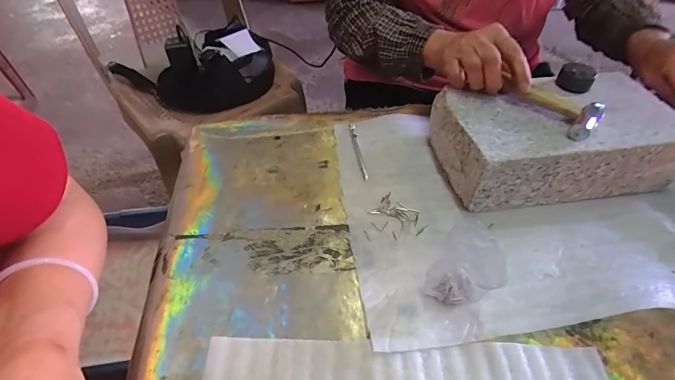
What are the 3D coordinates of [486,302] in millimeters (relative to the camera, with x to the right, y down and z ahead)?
(134, 102, 329)

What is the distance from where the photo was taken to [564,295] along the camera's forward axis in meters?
0.331

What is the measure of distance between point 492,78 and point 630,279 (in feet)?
0.789

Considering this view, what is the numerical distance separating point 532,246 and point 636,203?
0.145 metres

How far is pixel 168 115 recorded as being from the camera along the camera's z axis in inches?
31.44

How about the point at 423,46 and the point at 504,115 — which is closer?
the point at 504,115

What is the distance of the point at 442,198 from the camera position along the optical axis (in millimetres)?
423

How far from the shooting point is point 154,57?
0.928 m

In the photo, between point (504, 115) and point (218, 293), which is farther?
point (504, 115)

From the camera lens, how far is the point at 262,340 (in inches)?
12.22

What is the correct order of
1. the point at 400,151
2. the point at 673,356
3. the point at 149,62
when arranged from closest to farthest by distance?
the point at 673,356 < the point at 400,151 < the point at 149,62

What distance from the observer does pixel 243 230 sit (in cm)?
39.1

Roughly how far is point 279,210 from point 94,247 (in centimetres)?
17.6

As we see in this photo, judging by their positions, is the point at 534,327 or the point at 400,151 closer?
the point at 534,327

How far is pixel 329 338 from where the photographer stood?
1.024 ft

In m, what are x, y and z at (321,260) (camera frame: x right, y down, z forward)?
(-0.016, 0.071, 0.367)

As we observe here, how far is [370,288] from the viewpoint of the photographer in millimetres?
340

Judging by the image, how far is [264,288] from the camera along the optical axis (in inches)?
13.58

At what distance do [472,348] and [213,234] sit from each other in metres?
0.268

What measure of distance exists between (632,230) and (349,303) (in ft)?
1.018

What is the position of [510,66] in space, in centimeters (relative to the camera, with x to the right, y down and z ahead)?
(19.2, -13.7, 40.6)

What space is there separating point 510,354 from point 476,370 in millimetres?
33

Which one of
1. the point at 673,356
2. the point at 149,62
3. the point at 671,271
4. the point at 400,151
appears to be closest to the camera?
the point at 673,356
